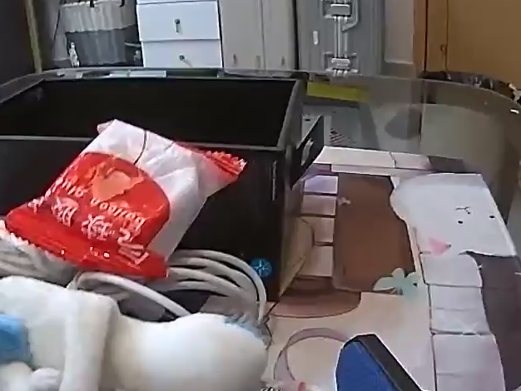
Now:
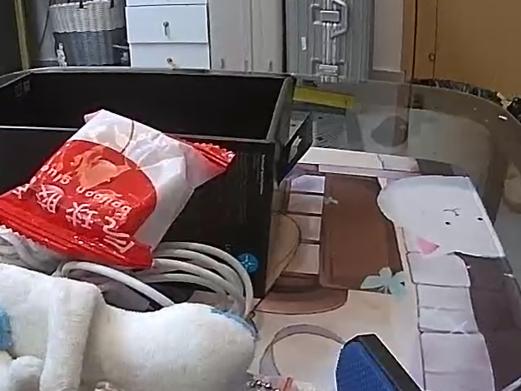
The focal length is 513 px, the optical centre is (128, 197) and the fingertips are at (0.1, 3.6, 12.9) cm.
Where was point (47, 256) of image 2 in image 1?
[63, 266]
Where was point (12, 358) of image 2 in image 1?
[31, 369]
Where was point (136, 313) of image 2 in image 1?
[152, 324]
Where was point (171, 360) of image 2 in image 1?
[186, 369]
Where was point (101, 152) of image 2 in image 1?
[114, 164]
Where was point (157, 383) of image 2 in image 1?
out of view
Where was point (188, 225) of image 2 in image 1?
[201, 231]
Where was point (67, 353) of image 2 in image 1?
[85, 365]
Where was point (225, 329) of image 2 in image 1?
[237, 339]
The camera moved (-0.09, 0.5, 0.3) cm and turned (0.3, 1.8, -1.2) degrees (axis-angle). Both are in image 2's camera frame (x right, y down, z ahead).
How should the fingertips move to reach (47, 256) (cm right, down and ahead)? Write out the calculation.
In image 1: (63, 266)
Lens distortion: small
With the camera's turn undone = (63, 266) rotated by (-0.3, -1.8, 1.2) degrees = (45, 268)
Shift in y = 268 - 256 = 12 px
Pixels from centre = 268 - 197 = 71 px
Depth = (focal length * move down - pixels from centre * move ahead) / shift = (513 * 0.5 - 71 * 0.3) / 12 = (256.5 - 21.3) / 12 = 235.2 / 12 = 19.6 cm
Right of the camera = (x - centre x) * depth / focal length = (47 - 128) * 19.6 / 513 = -3.1 cm
Down from the camera = (y - centre y) * depth / focal length = (256 - 197) * 19.6 / 513 = 2.3 cm
From the fingertips = (right, down, depth) - fingertips = (-3.1, 2.3, 19.6) - (0.1, 3.6, 12.9) = (-3.2, -1.3, 6.7) cm
Between the fingers? no
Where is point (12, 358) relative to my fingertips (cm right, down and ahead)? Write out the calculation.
In image 1: (31, 369)
Lens distortion: too large to triangulate
Depth by eye ≈ 14.0 cm
Right of the camera ≈ -3.4 cm
Down from the camera ≈ 4.6 cm
From the fingertips = (right, down, depth) - fingertips = (-3.4, 4.6, 14.0) - (0.1, 3.6, 12.9) = (-3.5, 1.0, 1.1) cm
Between the fingers? maybe
